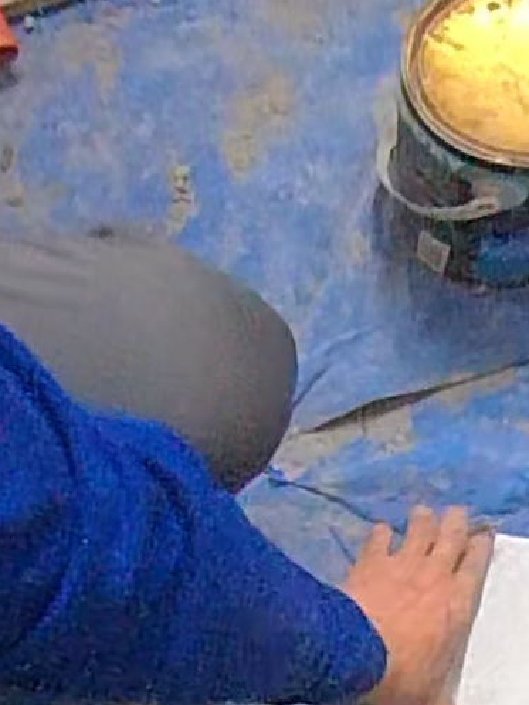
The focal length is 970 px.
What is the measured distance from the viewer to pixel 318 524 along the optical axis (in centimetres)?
74.8

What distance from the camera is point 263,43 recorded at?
0.91 meters

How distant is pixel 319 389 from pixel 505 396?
0.479 ft

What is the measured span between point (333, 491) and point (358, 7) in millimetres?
465

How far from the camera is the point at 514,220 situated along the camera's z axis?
0.69 meters

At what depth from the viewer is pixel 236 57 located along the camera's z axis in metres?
0.91

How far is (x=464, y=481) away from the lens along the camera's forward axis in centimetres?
72.4

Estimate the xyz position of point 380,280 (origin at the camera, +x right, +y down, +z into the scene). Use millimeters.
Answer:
(96, -60, 791)

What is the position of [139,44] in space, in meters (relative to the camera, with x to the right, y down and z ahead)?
(-0.121, -0.299, 0.940)

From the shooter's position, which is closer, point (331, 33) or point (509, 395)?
point (509, 395)

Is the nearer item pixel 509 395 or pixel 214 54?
pixel 509 395

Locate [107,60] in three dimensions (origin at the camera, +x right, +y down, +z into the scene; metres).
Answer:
(-0.151, -0.281, 0.932)

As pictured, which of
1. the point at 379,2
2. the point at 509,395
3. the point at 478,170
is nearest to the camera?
the point at 478,170

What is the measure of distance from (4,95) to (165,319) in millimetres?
276

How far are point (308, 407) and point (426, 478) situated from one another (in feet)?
0.35

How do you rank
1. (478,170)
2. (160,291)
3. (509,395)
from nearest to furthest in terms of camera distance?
(478,170), (509,395), (160,291)

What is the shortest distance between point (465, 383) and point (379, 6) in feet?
1.27

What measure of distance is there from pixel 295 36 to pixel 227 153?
136mm

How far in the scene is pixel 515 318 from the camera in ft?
2.55

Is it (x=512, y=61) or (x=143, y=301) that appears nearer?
(x=512, y=61)

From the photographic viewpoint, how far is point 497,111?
64.6 centimetres

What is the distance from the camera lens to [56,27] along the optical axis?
3.113 feet

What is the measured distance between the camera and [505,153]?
0.63 m
